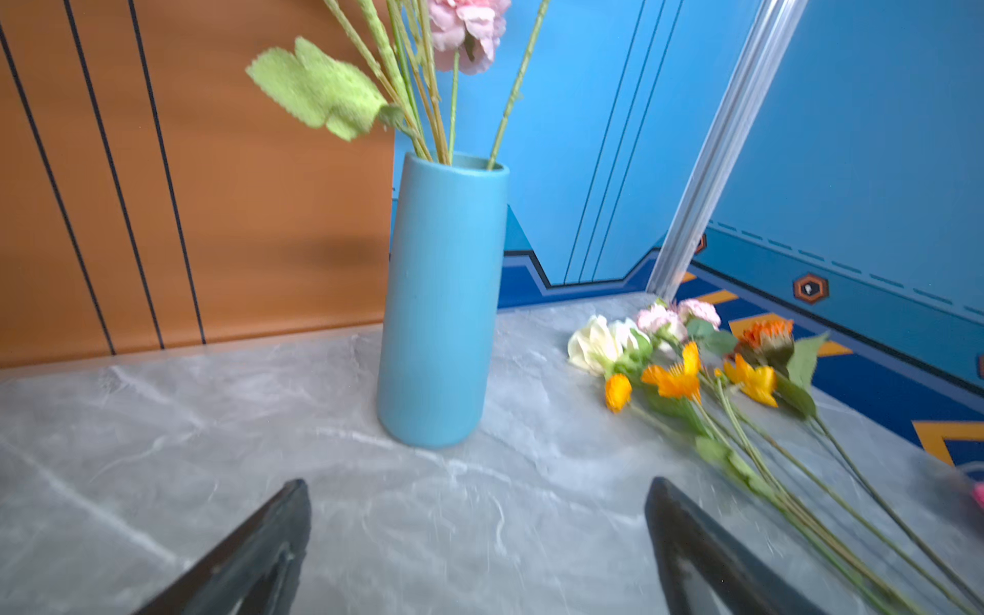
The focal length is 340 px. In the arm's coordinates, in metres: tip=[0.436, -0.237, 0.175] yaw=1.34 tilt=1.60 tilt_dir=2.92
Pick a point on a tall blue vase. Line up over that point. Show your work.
Tall blue vase: at (449, 231)
Going straight down, the gripper lands: below the image
Error right in the image ~ -0.021 m
Error up in the image ~ 0.151 m
Image right, in the arm's axes = (cos(yaw), sin(yaw)) = (cos(1.34), sin(1.34)) = (0.229, 0.973)
Image up, in the arm's axes = (-sin(yaw), cos(yaw)) = (-0.973, 0.229)
Move = error right * image right + error up * image up = -0.021 * (0.229, 0.973) + 0.151 * (-0.973, 0.229) = (-0.152, 0.014) m
Goal = tip + move = (0.436, -0.237) + (-0.152, 0.014) = (0.284, -0.223) m
Length of the move = sqrt((-0.152)**2 + 0.014**2) = 0.153 m
Lined up before moving (within 0.02 m)? 0.153 >= 0.02, so no
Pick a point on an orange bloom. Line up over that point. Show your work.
Orange bloom: at (678, 383)
Going straight down, the gripper lands: below the image
Error right in the image ~ 0.220 m
Error up in the image ~ 0.210 m
Image right, in the arm's axes = (cos(yaw), sin(yaw)) = (cos(1.34), sin(1.34)) = (0.229, 0.973)
Image up, in the arm's axes = (-sin(yaw), cos(yaw)) = (-0.973, 0.229)
Move = error right * image right + error up * image up = 0.220 * (0.229, 0.973) + 0.210 * (-0.973, 0.229) = (-0.154, 0.262) m
Goal = tip + move = (0.436, -0.237) + (-0.154, 0.262) = (0.282, 0.025) m
Length of the move = sqrt((-0.154)**2 + 0.262**2) = 0.304 m
Lined up before moving (within 0.02 m)? 0.304 >= 0.02, so no
